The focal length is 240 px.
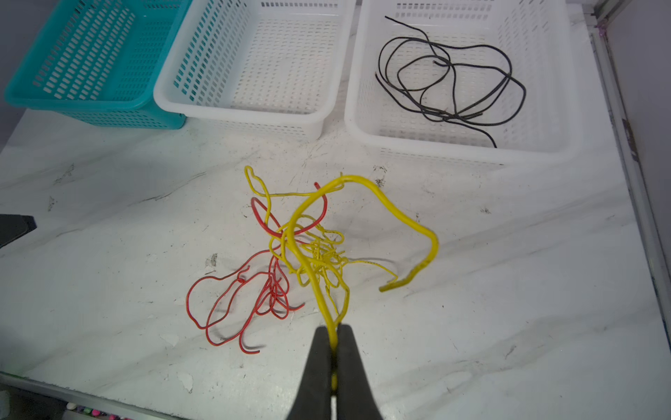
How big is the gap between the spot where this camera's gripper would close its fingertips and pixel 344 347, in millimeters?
18

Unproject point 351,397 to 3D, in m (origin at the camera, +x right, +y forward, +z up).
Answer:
(0.005, 0.060, -0.046)

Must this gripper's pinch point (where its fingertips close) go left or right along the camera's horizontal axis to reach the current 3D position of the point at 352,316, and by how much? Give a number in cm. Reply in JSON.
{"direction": "right", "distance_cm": 2.9}

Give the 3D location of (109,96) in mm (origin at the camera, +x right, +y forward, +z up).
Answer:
(-454, 482, 205)

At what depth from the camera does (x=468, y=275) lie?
1.049 feet

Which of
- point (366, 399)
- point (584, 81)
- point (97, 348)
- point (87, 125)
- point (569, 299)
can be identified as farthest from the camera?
point (87, 125)

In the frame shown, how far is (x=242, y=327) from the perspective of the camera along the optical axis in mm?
325

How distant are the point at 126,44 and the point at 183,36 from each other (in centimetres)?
28.2

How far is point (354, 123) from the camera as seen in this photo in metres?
0.285

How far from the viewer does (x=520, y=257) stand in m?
0.320

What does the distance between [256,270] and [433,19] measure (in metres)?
0.522

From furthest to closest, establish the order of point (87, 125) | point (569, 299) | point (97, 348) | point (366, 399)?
point (87, 125)
point (97, 348)
point (569, 299)
point (366, 399)

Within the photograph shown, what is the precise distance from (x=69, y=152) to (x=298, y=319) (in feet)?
1.760

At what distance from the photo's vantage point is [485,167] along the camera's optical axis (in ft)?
1.183

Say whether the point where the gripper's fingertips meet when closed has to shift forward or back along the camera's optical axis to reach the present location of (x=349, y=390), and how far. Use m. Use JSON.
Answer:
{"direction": "back", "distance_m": 0.032}

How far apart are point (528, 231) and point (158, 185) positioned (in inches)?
23.09

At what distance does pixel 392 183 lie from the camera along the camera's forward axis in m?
0.369

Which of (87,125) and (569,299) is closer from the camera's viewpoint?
(569,299)

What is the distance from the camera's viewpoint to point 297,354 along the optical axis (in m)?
0.311

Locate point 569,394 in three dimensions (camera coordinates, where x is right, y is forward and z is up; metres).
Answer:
(0.274, 0.271, -0.206)

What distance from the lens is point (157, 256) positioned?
37.1cm

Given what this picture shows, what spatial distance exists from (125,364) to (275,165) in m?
0.339

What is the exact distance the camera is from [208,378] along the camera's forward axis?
1.023 ft

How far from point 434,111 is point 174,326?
1.597ft

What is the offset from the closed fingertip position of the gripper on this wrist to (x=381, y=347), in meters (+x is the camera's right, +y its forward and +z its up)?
(0.065, 0.210, -0.123)

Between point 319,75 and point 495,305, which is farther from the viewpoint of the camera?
point 319,75

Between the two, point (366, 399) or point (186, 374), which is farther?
point (186, 374)
